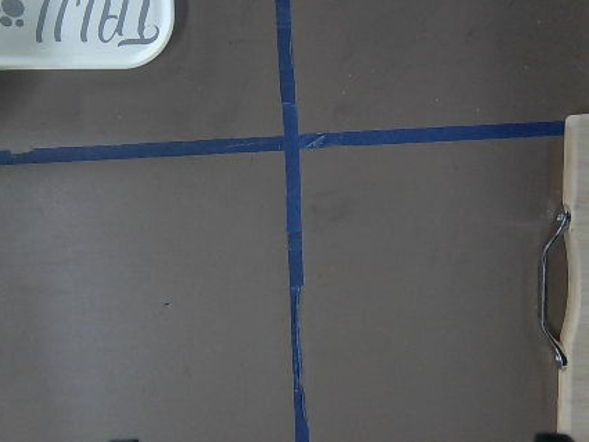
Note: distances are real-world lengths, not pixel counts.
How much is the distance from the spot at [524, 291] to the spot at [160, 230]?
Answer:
Approximately 26.0 cm
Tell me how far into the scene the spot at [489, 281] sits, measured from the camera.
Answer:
Approximately 45.8 cm
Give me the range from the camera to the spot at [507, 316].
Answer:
Approximately 46.3 cm
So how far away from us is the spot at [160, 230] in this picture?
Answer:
Approximately 44.3 cm
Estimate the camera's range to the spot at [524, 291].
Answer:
Approximately 46.0 cm
